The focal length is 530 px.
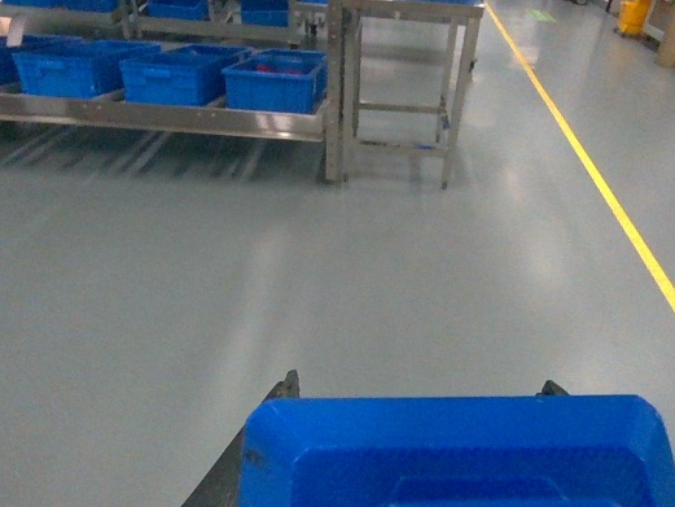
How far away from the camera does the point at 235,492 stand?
0.07 m

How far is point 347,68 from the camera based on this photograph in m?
2.21

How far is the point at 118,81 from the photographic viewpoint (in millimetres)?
2394

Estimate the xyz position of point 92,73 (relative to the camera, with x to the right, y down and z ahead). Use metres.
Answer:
(-0.979, -0.721, 2.222)

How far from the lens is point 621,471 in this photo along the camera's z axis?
0.190 feet

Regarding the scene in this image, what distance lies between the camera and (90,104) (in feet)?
7.27

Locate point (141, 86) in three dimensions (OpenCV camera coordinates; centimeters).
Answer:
(-78.0, -66.8, 220.3)

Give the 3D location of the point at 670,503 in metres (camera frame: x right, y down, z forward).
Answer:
(0.039, 0.029, 0.057)

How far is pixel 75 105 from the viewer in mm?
2222

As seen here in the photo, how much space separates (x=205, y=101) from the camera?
2274mm

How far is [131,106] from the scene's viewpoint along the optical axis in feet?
7.22

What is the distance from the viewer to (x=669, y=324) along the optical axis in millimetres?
1672

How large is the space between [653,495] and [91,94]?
251.7cm

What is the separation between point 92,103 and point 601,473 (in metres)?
2.46

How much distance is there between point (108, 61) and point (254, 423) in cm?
257.2
